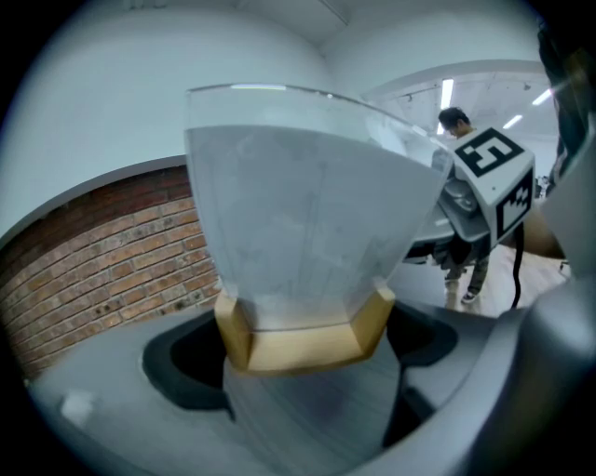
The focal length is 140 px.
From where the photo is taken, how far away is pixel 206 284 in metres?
0.580

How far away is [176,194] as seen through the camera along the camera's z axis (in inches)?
18.97

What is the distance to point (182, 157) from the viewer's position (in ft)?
1.322

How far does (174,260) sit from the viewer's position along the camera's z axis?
48.8 centimetres

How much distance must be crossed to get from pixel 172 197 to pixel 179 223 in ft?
0.389

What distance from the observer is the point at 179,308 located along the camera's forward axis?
48.5 centimetres

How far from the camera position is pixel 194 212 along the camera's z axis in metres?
0.543

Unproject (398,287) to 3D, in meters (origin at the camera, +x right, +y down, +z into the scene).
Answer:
(0.384, 0.205, 0.477)

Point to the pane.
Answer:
(299,204)

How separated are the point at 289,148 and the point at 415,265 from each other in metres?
0.780

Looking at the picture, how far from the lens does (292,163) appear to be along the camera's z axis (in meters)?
0.046

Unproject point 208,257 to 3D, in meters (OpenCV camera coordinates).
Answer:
(-0.441, 0.097, 0.590)

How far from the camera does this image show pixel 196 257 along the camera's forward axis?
0.556 m
